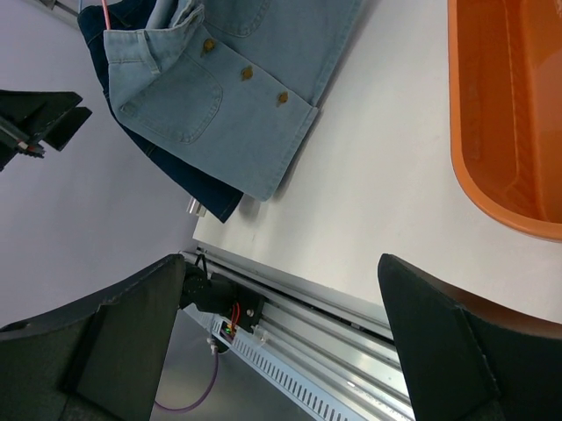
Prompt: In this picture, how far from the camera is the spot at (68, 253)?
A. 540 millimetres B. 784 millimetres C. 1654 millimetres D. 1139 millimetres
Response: B

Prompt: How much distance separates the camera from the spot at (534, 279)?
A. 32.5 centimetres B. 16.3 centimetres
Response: A

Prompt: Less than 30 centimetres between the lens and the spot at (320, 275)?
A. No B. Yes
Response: A

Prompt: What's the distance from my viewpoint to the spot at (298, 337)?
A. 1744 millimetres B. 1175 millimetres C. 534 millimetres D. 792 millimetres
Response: C

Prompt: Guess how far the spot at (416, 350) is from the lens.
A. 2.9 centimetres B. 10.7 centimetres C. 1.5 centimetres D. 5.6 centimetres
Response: B

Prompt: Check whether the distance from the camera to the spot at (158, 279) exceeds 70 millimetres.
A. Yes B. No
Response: A

